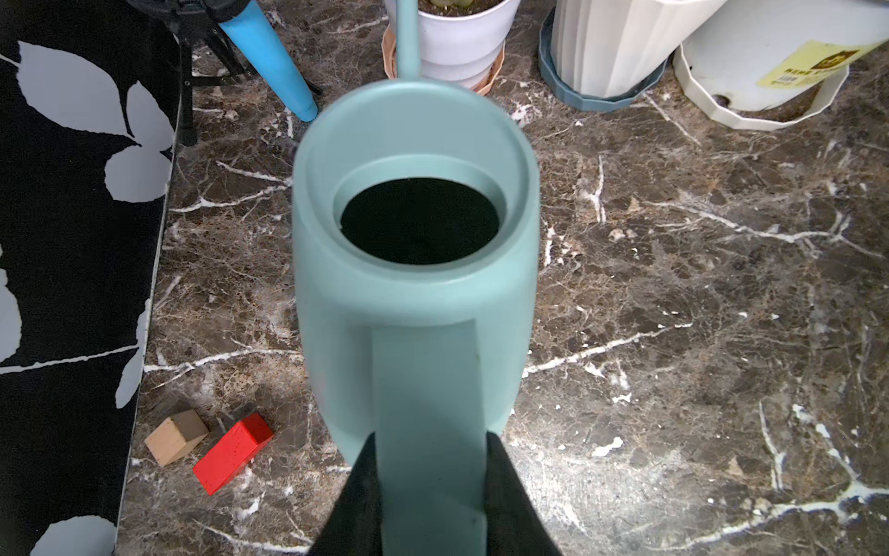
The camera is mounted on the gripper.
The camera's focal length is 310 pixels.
Can the hand, opened 2 centimetres, get around the red block near (245, 439)?
[A] No
[B] Yes
-> [A]
What's the range from the camera to the wooden block near (177, 435)?
[A] 17 centimetres
[B] 28 centimetres
-> [B]
